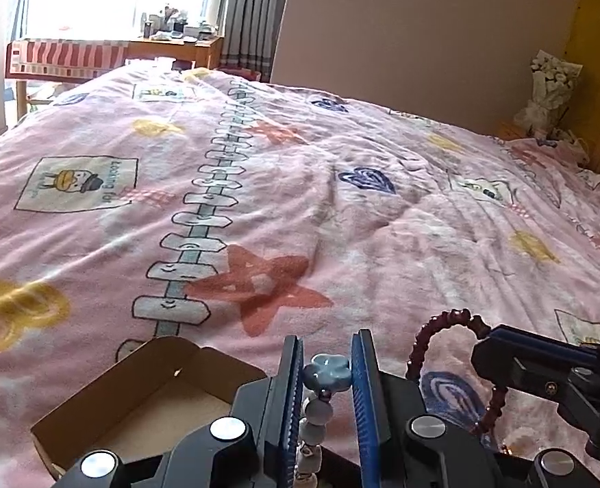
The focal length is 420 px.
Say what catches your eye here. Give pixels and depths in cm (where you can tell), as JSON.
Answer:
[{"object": "pale-blue bead bracelet", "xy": [316, 428]}, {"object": "cardboard box", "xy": [134, 395], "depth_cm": 31.7}]

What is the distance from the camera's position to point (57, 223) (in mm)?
511

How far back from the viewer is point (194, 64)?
1.88 meters

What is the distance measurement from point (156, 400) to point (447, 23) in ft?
6.74

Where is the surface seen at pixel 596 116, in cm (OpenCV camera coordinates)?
(138.7, -61.2, 155.8)

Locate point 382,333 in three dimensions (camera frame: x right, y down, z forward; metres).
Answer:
(0.095, 0.103, 0.472)

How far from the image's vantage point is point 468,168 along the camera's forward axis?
1096 mm

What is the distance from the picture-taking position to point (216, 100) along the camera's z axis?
108.9 centimetres

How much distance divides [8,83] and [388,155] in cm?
203.8

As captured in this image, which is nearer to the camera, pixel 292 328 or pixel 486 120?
pixel 292 328

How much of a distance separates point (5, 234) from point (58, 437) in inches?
13.46

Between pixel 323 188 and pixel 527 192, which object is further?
pixel 527 192

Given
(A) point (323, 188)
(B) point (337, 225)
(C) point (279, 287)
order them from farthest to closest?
(A) point (323, 188)
(B) point (337, 225)
(C) point (279, 287)

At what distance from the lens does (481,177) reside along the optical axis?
105.9 cm

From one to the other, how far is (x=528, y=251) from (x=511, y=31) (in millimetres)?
1634

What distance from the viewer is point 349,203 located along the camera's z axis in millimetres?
743

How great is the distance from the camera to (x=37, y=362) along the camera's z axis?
32.7 cm

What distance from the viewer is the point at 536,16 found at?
1.71 metres
